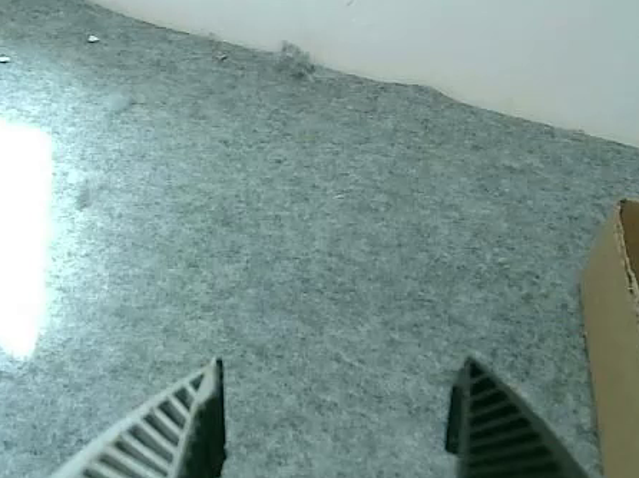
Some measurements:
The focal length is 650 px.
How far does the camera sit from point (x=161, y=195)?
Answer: Estimated at 315 mm.
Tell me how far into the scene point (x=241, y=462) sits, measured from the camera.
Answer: The camera is 222 mm from point (x=241, y=462).
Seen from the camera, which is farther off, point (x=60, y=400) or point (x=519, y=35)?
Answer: That's point (x=519, y=35).
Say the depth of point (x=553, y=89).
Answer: That's 387 mm.
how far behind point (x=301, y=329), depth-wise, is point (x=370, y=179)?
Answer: By about 73 mm.
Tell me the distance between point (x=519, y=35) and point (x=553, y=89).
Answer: Just about 37 mm.
